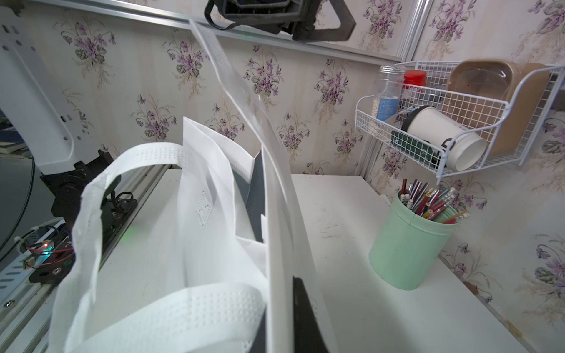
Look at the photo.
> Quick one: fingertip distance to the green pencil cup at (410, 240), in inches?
approximately 13.4 inches
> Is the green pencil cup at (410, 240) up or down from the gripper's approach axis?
down
